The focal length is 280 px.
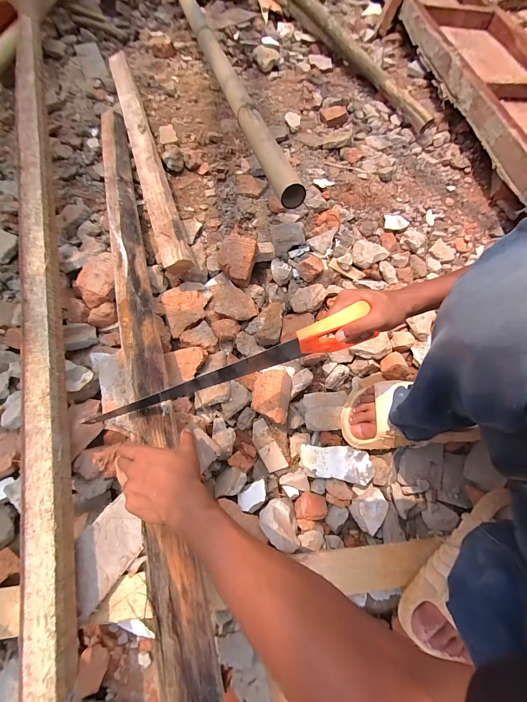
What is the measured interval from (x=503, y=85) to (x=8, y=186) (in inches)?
58.64

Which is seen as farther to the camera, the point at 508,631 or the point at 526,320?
the point at 508,631

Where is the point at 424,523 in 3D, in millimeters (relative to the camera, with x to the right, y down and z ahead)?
(297, 320, 526)

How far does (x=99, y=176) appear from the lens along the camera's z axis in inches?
31.27

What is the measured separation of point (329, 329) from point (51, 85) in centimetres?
129.2

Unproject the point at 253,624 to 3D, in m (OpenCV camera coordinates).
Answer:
(-0.008, 0.222, 0.230)

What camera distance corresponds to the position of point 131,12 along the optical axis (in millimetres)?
1181

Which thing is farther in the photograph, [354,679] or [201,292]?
[201,292]

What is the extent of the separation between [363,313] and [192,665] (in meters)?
0.446

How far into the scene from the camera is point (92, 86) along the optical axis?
3.082 feet

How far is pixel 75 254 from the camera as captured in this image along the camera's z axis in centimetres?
63.9

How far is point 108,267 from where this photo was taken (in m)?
0.631

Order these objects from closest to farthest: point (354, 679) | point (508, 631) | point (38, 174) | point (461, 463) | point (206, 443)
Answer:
1. point (354, 679)
2. point (508, 631)
3. point (206, 443)
4. point (461, 463)
5. point (38, 174)

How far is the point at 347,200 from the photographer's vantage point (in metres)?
0.791

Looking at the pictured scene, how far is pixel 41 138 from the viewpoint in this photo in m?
0.670

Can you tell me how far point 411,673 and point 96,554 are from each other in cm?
43.6

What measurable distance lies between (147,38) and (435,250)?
52.33 inches

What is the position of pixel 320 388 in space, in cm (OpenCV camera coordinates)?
(12.1, 8.0, 60.2)

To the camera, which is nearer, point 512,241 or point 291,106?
point 512,241

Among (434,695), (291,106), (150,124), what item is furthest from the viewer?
(291,106)

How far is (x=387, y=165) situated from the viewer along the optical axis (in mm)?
861

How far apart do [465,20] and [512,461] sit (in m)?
1.791

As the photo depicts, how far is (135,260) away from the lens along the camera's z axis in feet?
1.926
